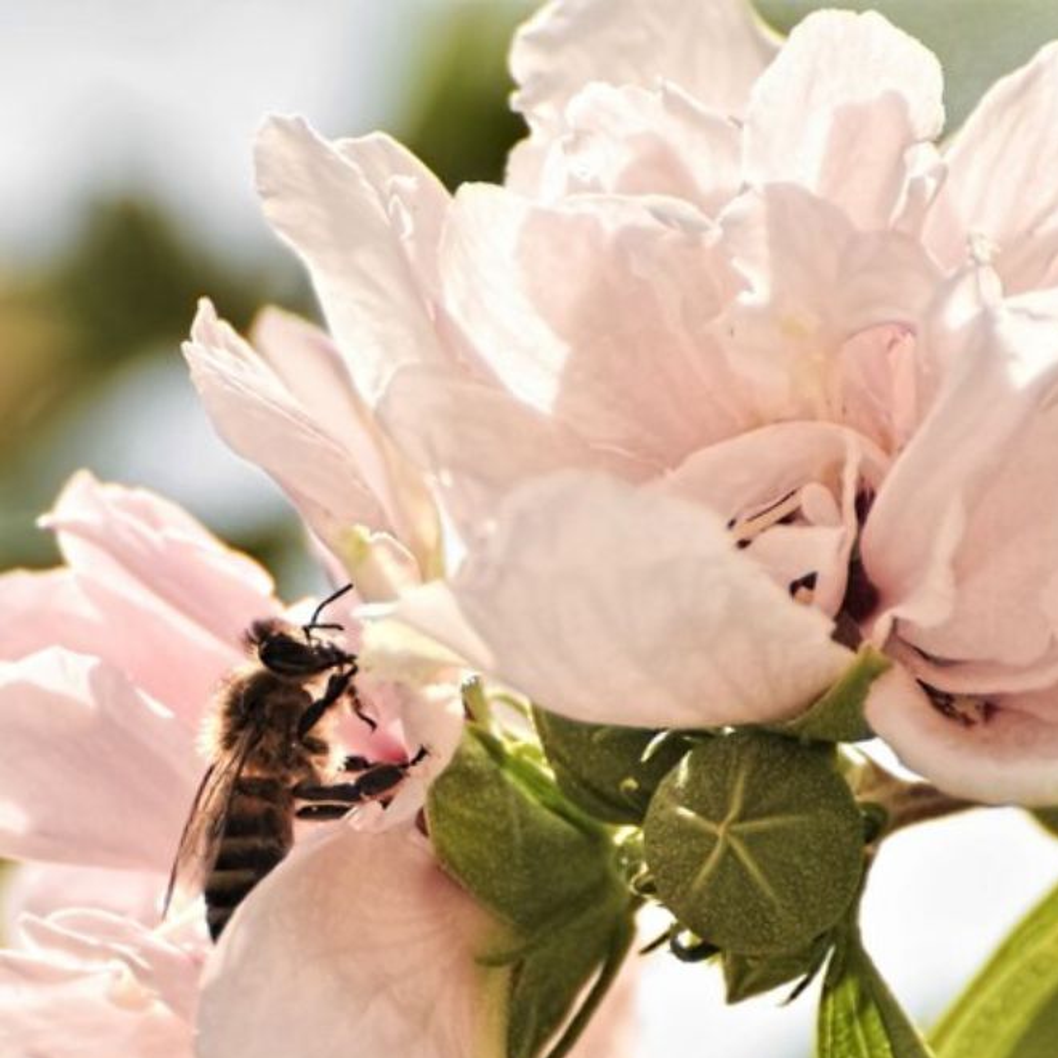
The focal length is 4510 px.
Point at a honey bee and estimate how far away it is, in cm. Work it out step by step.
Location: (271, 763)
Opposite edges: (210, 933), (348, 584)
Size in the image = √((348 − 210)² + (933 − 584)²) = 375 px
True size ≈ 1.6 cm
Depth = focal length × true size ÷ size in the image = 4510 × 1.6 ÷ 375 = 19.2 cm
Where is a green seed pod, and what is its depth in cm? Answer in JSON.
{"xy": [755, 842], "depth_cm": 16.5}
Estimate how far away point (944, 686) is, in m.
0.162
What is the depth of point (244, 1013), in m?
0.166
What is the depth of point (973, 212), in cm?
16.5
